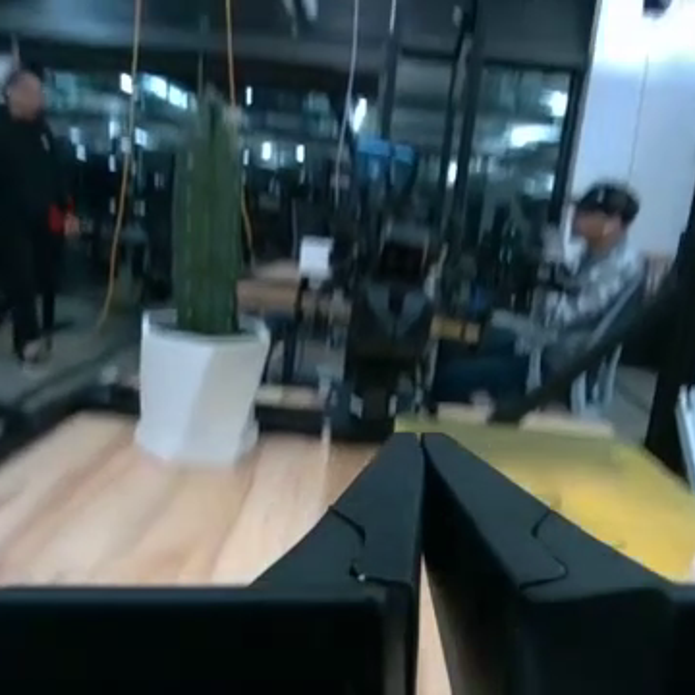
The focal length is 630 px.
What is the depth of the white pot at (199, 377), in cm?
64.7
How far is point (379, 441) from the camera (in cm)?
76.6
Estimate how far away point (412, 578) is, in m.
0.060
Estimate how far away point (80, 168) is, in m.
4.411
